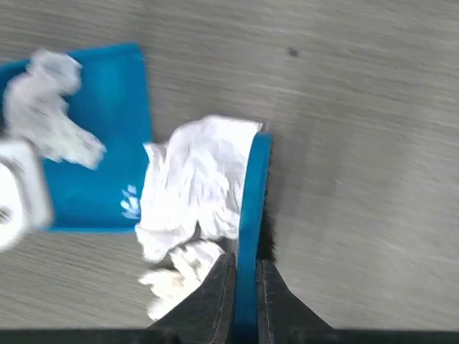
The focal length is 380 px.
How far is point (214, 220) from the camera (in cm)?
25.7
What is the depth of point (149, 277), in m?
0.285
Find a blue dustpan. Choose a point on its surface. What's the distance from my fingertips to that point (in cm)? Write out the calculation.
Where the fingertips would meet: at (246, 267), depth ≈ 14.9 cm
Blue dustpan: at (97, 201), depth ≈ 28.0 cm
Forward = object depth - fingertip depth = 28.0 - 14.9 = 13.1 cm
Right of the fingertips ≈ -11.2 cm
Down from the fingertips ≈ -3.2 cm
Total distance = √(forward² + right² + down²) = √(13.1² + (-11.2)² + (-3.2)²) = 17.5 cm
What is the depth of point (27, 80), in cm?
25.4
